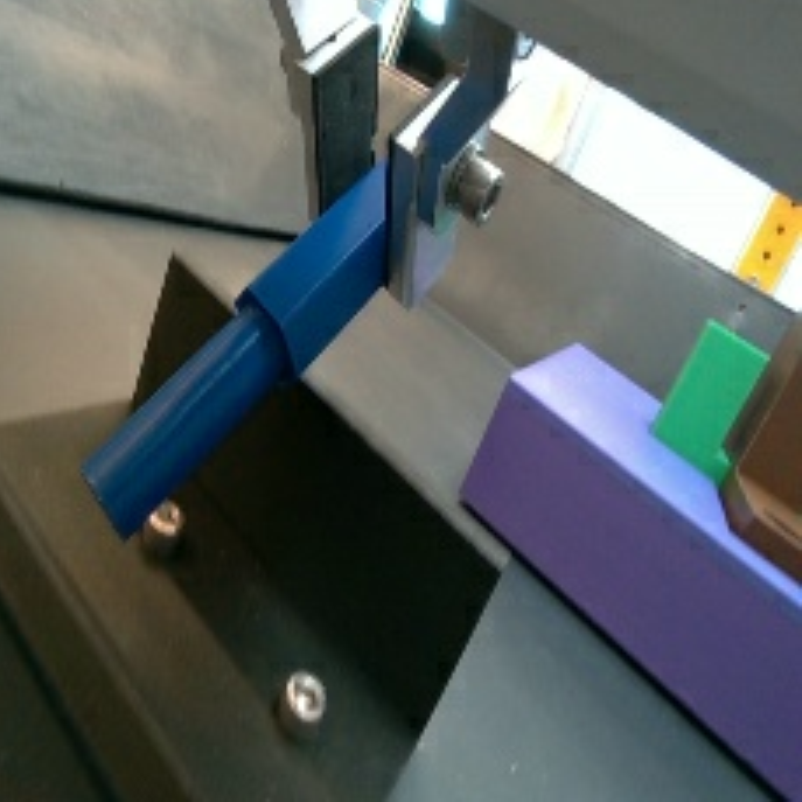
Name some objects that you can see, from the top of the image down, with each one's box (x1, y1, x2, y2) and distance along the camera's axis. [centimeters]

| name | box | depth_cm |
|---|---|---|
| silver bolt | [445, 144, 504, 224] | 11.9 |
| yellow perforated metal bar | [735, 193, 802, 291] | 49.2 |
| brown plastic part | [721, 319, 802, 581] | 24.9 |
| green block | [651, 322, 770, 483] | 28.6 |
| purple block | [462, 347, 802, 798] | 23.3 |
| silver bolt | [140, 501, 186, 560] | 13.8 |
| silver bolt | [277, 672, 326, 739] | 12.1 |

